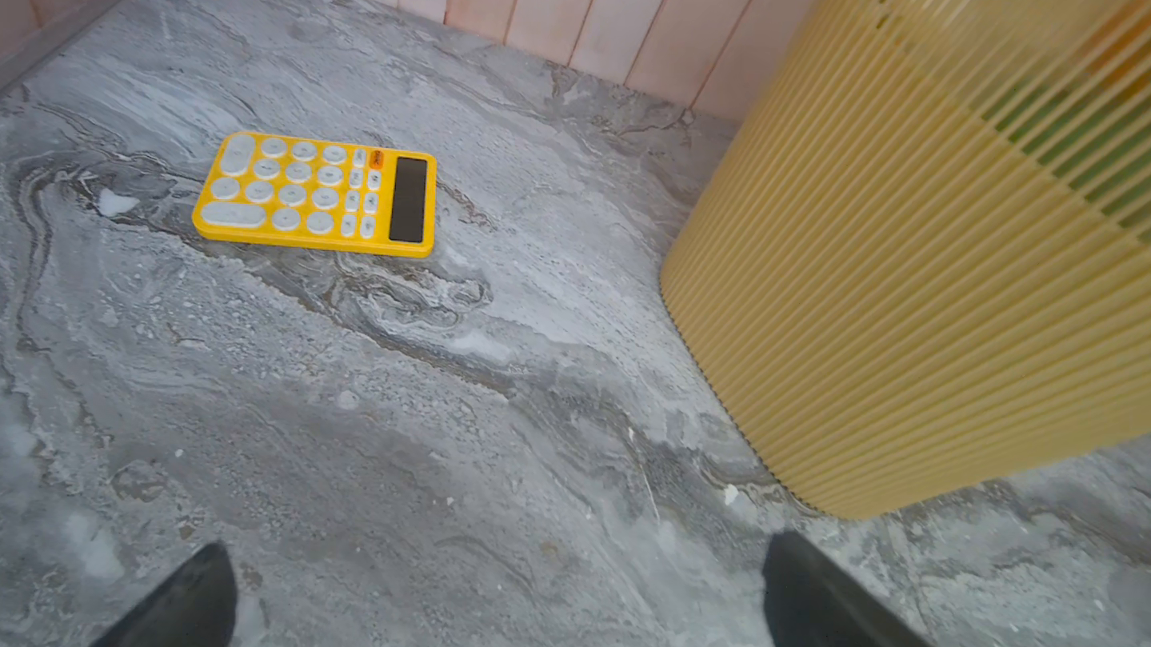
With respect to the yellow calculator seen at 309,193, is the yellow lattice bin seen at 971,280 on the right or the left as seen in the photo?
right
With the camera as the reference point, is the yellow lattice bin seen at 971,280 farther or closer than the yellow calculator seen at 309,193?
closer
